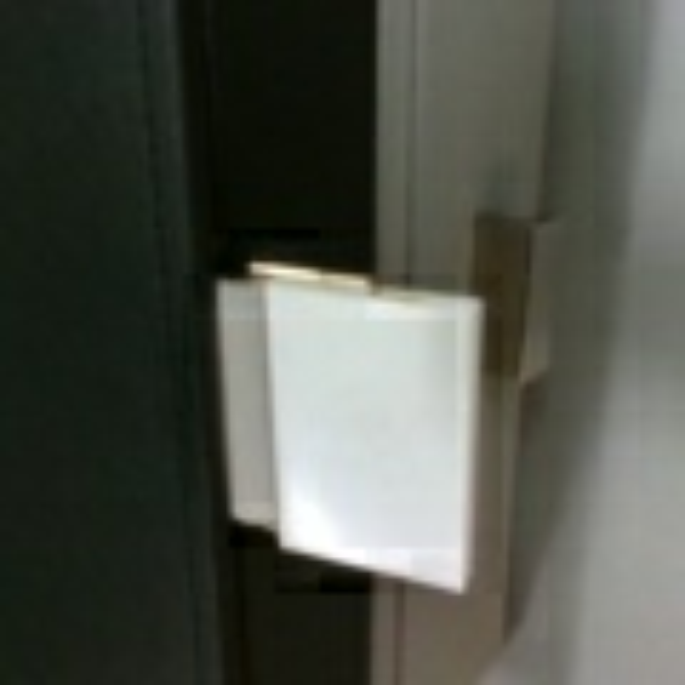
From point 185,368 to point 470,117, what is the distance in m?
0.082

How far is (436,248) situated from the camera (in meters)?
0.176

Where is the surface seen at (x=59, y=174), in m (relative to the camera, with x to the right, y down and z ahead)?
(-0.048, -0.030, 0.134)

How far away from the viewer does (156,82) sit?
11.7 cm

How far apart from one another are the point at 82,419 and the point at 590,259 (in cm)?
12.3

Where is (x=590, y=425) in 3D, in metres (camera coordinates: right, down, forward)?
(0.057, 0.014, 0.224)

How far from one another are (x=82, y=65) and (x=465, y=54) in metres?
0.077

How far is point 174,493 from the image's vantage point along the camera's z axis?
5.72 inches

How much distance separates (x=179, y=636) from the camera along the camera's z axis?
6.25 inches

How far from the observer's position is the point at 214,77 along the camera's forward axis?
0.396ft

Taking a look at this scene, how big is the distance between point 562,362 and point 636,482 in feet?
0.117

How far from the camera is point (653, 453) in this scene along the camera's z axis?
0.216 m

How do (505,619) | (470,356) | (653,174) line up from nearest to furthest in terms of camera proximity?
(470,356), (653,174), (505,619)

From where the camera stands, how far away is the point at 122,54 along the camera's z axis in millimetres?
119

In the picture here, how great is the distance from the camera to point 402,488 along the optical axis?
0.125 metres

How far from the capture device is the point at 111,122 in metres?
0.124

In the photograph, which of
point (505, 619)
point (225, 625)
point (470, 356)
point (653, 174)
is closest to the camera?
point (470, 356)

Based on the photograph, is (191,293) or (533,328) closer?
(191,293)

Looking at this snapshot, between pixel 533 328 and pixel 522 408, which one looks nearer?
pixel 533 328

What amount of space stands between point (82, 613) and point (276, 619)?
42 millimetres

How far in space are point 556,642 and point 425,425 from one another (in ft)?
0.518

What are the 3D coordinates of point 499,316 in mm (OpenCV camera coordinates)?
(28, -11, 186)
